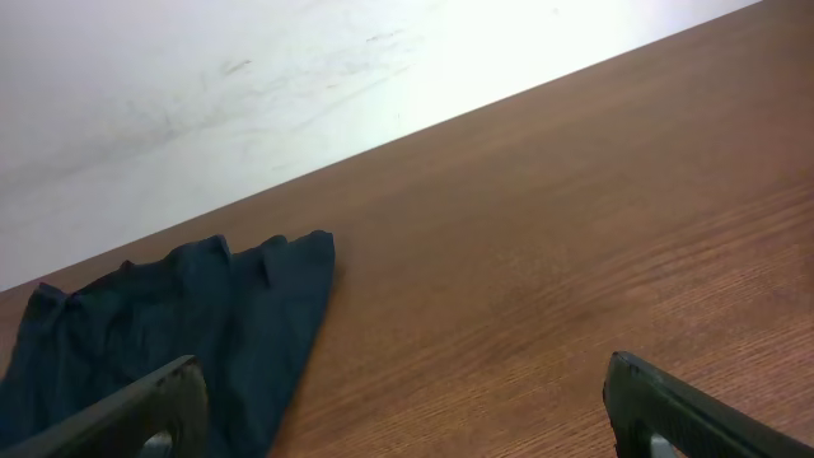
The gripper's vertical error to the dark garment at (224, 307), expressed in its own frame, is 127mm down.
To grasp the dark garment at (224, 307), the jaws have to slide left.
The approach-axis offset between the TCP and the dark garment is 196mm.
